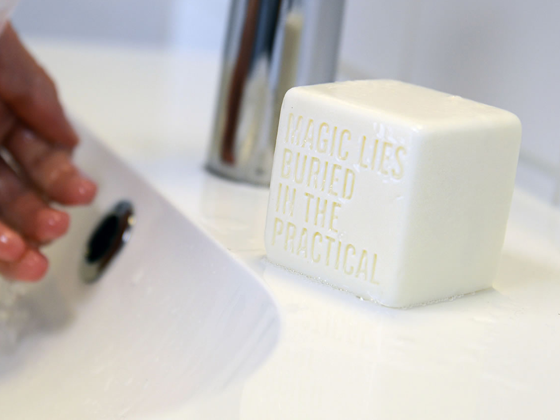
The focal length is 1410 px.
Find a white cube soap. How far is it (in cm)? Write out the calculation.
Position in the image: (392, 190)
Opposite edges: (272, 175), (509, 204)
Apparent size = sqrt((509 - 272)^2 + (204 - 175)^2) = 239 px
True size: about 8.6 cm
Distance = focal length * true size / apparent size = 1410 * 8.6 / 239 = 50.7 cm
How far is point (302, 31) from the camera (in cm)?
64.6
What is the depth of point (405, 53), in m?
0.733
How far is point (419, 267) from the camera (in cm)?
50.0
